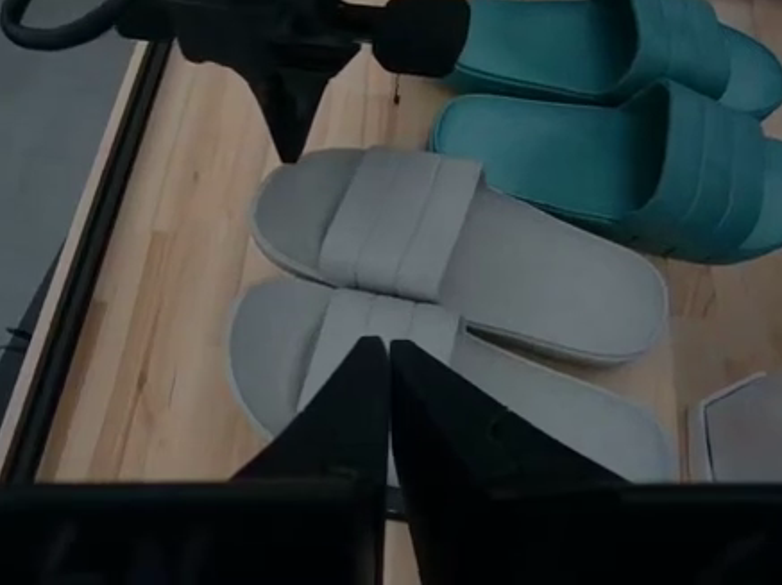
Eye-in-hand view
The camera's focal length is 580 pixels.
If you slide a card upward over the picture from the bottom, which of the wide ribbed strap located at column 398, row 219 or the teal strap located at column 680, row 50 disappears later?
the teal strap
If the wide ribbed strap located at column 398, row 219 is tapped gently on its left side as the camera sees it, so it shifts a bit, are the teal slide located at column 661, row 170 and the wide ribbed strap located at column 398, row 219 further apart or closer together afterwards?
closer together
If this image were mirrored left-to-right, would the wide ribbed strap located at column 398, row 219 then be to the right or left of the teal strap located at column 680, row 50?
right
